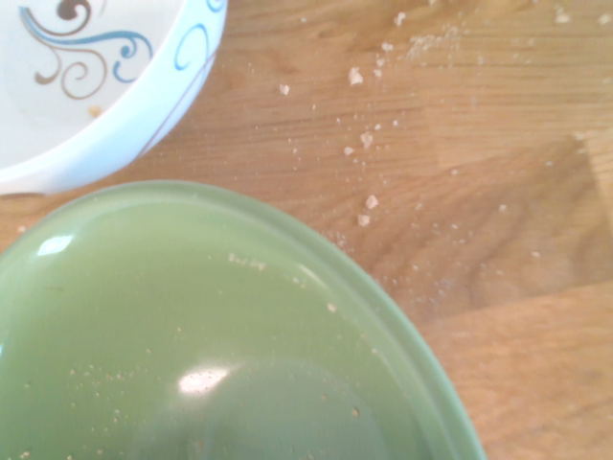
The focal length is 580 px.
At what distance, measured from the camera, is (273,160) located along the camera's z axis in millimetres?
206

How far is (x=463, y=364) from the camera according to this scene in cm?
18.9

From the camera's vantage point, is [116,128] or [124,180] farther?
[124,180]

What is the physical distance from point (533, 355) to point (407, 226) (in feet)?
0.187

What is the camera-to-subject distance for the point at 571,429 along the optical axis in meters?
0.182

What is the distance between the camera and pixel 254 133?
0.208 meters

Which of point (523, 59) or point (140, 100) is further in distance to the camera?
point (523, 59)

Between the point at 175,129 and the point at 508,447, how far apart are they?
6.07 inches

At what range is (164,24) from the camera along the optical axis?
0.212 meters

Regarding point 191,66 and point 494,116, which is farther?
point 494,116

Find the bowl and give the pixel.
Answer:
(192, 365)

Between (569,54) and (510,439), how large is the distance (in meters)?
0.128

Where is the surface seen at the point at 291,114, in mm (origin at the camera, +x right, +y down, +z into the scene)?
(-6, -39, 207)

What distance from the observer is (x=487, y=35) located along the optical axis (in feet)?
0.665

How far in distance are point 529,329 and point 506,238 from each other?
3.0 cm

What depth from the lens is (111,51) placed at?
0.214 m

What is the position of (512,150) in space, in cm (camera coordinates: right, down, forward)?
(6.9, -2.5, 19.7)

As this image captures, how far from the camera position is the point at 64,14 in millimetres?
218
